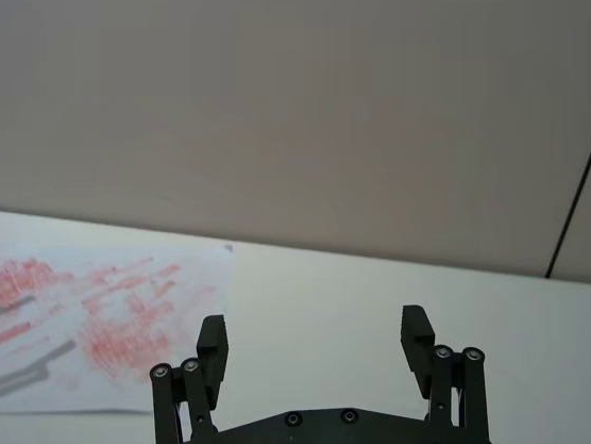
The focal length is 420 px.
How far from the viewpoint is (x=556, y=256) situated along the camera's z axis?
399 millimetres

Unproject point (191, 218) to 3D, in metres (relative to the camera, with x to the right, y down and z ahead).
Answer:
(-0.119, -0.004, 0.483)

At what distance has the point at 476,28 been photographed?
0.314m

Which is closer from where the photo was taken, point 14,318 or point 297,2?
point 297,2

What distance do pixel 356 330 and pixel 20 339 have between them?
28.7 centimetres

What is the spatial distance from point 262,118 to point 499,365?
0.298 m

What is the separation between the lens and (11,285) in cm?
41.3

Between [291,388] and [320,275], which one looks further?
[320,275]

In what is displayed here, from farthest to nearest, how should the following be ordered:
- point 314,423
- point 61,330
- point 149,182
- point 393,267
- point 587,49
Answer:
point 149,182 > point 393,267 > point 61,330 > point 587,49 > point 314,423

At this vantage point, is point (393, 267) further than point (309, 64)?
Yes

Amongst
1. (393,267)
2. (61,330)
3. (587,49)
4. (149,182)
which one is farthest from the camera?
(149,182)

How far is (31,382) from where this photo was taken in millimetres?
325

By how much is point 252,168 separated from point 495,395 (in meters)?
0.294

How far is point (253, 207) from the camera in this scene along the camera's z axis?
1.492 feet

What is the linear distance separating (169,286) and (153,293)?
0.016 metres

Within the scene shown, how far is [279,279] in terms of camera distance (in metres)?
0.423

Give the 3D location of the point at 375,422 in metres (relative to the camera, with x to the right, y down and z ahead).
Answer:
(0.021, 0.053, 0.110)

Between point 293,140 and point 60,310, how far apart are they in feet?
0.878

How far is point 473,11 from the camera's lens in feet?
1.014

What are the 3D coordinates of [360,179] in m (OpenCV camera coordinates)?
(0.064, -0.042, 0.407)

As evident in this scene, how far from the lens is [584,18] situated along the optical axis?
29.4 centimetres

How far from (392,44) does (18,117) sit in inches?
16.11

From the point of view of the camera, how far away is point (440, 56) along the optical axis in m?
0.332
